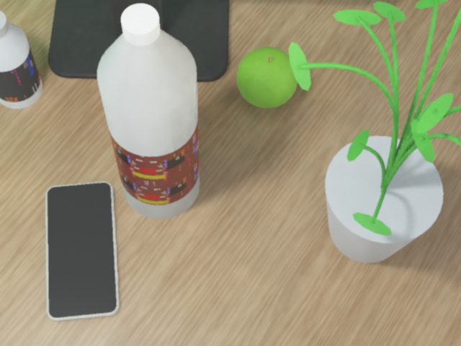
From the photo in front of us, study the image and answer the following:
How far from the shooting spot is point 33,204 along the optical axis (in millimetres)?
914

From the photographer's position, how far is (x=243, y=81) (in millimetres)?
933

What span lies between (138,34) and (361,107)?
409 millimetres

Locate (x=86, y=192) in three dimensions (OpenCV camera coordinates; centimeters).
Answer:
(-16.2, 2.2, 91.2)

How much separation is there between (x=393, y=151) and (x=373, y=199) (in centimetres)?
8.6

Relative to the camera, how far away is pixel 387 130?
0.965 meters

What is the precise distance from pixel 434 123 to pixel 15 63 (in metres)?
0.490

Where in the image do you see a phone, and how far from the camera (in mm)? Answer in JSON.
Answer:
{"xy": [81, 251], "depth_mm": 881}

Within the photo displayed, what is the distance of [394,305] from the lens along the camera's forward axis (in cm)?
87.2

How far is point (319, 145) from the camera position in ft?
3.131

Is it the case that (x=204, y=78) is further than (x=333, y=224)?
Yes

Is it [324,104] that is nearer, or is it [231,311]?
[231,311]

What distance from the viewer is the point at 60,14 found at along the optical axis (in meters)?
1.016

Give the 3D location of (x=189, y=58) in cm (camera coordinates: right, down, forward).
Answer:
(-3.6, -10.1, 71.6)

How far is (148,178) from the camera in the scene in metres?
0.814

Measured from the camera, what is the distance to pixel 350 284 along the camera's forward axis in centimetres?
88.1

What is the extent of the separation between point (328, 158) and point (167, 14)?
0.906 feet
